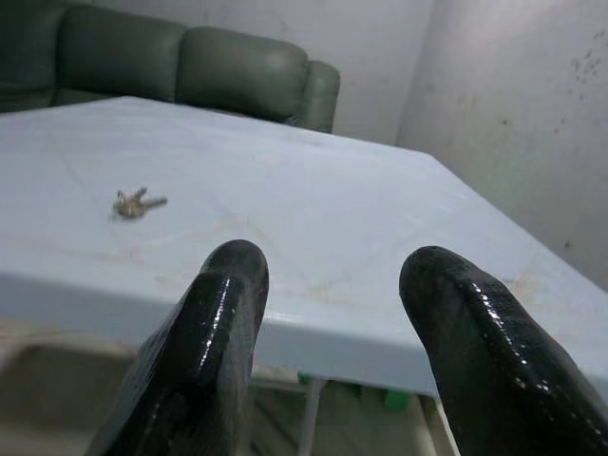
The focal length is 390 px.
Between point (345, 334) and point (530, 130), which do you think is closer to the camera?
point (345, 334)

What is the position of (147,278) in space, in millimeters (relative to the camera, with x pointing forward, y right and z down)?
(252, -106, 33)

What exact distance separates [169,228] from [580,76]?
90.1 centimetres

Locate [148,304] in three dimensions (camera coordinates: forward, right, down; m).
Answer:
(0.235, -0.098, 0.046)

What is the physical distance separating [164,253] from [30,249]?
0.280 ft

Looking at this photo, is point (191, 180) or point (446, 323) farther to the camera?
point (191, 180)

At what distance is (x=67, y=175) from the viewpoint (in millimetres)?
392

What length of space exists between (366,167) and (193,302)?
0.660 meters

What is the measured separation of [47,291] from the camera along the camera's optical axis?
235 millimetres

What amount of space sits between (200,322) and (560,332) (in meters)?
0.318

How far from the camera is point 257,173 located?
21.06 inches

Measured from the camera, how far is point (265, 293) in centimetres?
10.5

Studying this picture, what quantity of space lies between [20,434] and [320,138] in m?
0.947

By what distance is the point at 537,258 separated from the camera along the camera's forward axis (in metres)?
0.437

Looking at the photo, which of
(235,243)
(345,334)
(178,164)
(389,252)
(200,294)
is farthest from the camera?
(178,164)

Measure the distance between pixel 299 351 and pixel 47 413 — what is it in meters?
0.984

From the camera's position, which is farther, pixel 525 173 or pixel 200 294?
pixel 525 173

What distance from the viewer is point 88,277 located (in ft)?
0.789

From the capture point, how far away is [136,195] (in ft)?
1.218

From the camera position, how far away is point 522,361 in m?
0.060

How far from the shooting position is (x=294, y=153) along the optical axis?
70.5 centimetres

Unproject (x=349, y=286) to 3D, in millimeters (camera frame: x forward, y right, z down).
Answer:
(294, 30, 44)

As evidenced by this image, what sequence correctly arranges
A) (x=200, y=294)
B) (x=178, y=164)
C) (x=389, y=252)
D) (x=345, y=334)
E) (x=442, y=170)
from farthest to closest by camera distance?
(x=442, y=170) → (x=178, y=164) → (x=389, y=252) → (x=345, y=334) → (x=200, y=294)
